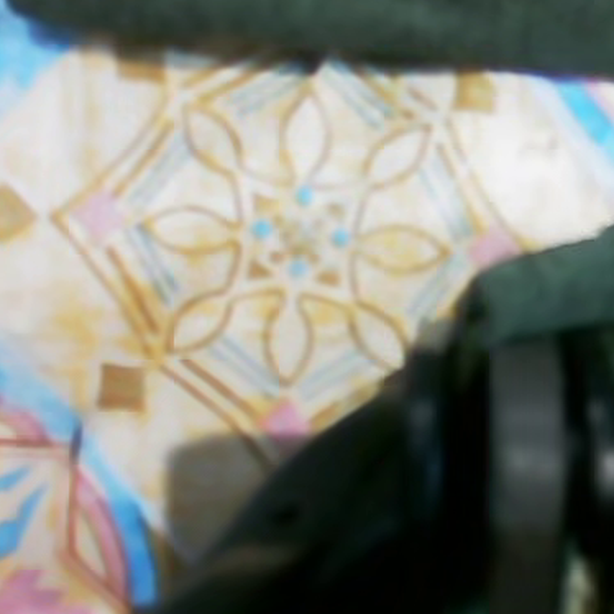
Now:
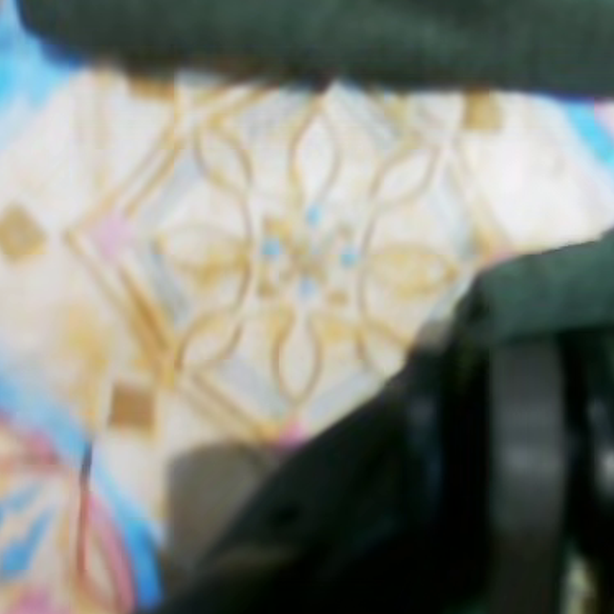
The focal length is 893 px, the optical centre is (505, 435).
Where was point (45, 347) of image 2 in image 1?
[33, 327]
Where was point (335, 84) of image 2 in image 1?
[326, 63]
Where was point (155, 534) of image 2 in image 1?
[146, 513]
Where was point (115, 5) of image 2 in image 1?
out of view
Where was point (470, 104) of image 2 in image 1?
[462, 83]
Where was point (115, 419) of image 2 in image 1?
[105, 399]
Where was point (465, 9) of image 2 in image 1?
out of view
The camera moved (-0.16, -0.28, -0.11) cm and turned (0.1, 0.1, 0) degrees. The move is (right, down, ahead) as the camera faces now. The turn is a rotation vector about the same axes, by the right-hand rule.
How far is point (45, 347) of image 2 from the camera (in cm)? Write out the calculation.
Match in image 1: (33, 327)
Lens distortion: small
With the camera's turn undone = (33, 327) rotated by (-0.1, -0.1, 0) degrees = (31, 328)
Parallax in y = 328 − 347 = -19 px
Pixels from centre = 328 − 435 = -107 px
Depth = (focal length × move down − pixels from centre × move ahead) ÷ parallax = (893 × (-0.28) − (-107) × (-0.11)) ÷ (-19) = (-250.04 − 11.77) ÷ (-19) = -261.81 ÷ (-19) = 13.8 cm
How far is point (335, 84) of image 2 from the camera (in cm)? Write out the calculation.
Match in image 1: (326, 63)
Lens distortion: small
With the camera's turn undone = (326, 63) rotated by (-0.1, -0.1, 0) degrees = (325, 65)
Parallax in y = 65 − 84 = -19 px
Pixels from centre = 65 − 435 = -370 px
Depth = (focal length × move down − pixels from centre × move ahead) ÷ parallax = (893 × (-0.28) − (-370) × (-0.11)) ÷ (-19) = (-250.04 − 40.7) ÷ (-19) = -290.74 ÷ (-19) = 15.3 cm
